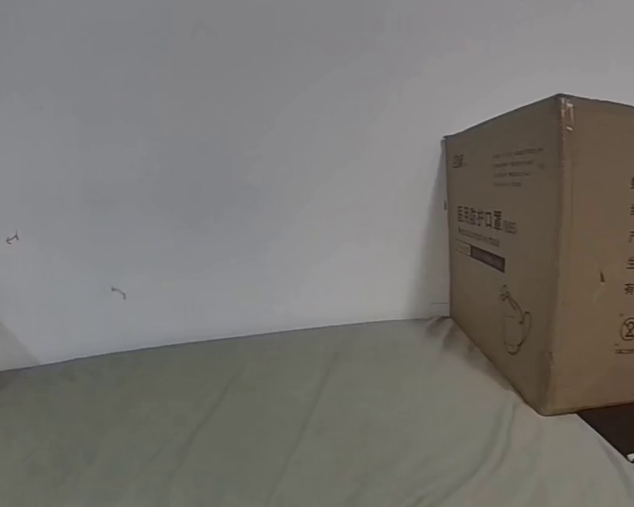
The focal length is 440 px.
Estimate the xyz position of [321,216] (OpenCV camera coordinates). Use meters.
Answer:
(0.010, -0.098, 1.162)

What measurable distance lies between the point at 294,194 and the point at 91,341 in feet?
2.370

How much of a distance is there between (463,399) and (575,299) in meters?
0.252

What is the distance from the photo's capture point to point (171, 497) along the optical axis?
0.488m

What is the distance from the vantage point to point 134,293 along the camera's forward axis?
1185 millimetres

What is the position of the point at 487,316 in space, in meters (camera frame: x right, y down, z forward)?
(0.354, 0.121, 0.870)

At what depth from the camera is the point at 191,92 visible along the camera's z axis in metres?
1.115

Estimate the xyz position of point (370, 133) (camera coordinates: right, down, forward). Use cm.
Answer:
(13.1, -31.5, 113.1)

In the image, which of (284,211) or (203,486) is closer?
(203,486)

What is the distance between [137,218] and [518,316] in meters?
0.970

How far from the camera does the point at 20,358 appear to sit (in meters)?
1.201

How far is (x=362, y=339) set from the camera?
3.431 ft

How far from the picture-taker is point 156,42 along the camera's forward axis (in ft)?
3.590

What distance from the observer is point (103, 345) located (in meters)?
1.199

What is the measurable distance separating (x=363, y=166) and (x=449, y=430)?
0.744m

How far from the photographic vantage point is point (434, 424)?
60.8 cm

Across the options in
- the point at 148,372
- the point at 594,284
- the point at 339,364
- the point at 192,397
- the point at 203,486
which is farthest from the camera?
the point at 148,372

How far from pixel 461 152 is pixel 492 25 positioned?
0.416 meters

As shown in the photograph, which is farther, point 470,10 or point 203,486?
point 470,10

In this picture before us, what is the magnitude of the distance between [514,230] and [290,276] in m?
0.624

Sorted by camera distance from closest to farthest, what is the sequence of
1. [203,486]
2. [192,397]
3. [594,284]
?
1. [203,486]
2. [594,284]
3. [192,397]

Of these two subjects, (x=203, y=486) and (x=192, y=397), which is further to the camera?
(x=192, y=397)

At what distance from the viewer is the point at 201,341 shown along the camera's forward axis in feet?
3.819
